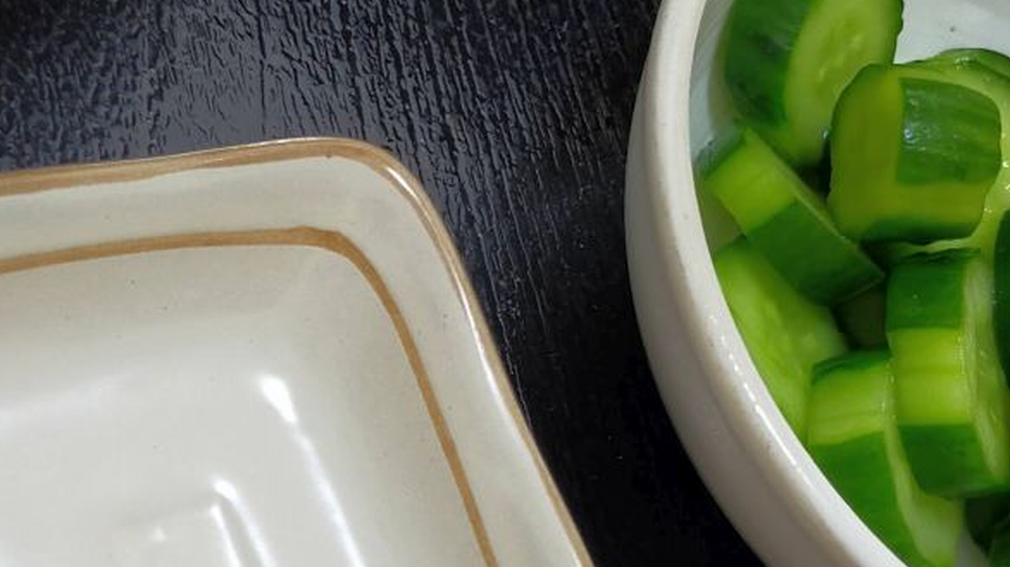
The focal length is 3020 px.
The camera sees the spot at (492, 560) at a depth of 31.7 cm.
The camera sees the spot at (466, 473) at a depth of 31.8 cm.
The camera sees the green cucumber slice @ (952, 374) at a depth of 32.6 cm.
